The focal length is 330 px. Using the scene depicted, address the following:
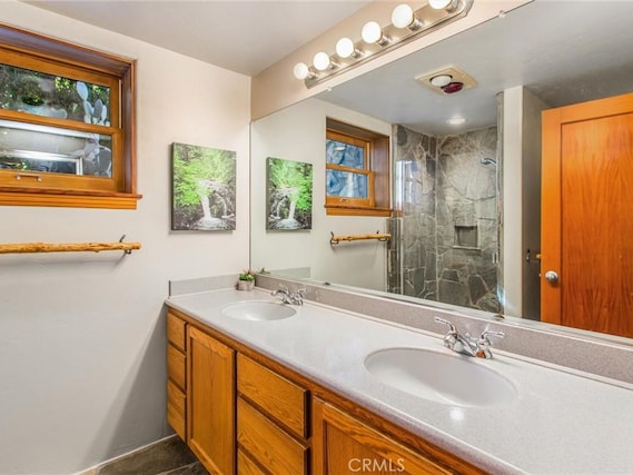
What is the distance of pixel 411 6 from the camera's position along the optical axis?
1.35m

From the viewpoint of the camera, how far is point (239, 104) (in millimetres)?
2183

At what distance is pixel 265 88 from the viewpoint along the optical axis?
6.99ft

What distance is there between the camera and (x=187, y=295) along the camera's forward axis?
195 centimetres

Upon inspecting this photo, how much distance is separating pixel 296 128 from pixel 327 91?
36cm

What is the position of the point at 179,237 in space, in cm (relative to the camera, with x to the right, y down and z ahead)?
(-81, 0, 193)

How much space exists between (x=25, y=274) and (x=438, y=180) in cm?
192

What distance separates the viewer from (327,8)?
5.01ft

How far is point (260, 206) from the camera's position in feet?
7.30

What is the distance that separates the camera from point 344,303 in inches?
65.2

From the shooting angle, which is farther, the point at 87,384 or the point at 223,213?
the point at 223,213

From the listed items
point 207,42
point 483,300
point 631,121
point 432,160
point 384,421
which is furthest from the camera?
point 207,42

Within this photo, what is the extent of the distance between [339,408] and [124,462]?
4.98 ft

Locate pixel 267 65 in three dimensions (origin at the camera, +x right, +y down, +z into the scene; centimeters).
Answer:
(-31, -109, 207)

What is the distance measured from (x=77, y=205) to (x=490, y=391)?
1.88m

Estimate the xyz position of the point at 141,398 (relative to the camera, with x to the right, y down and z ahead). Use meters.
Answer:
(-0.98, 0.90, 1.81)

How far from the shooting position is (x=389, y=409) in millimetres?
770

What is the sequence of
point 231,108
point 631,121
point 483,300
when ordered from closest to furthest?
point 631,121
point 483,300
point 231,108

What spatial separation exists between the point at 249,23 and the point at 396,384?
175 cm

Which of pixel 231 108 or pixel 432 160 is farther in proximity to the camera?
pixel 231 108

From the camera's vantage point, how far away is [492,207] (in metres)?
1.27

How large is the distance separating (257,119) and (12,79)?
1.25m

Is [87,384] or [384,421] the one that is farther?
[87,384]
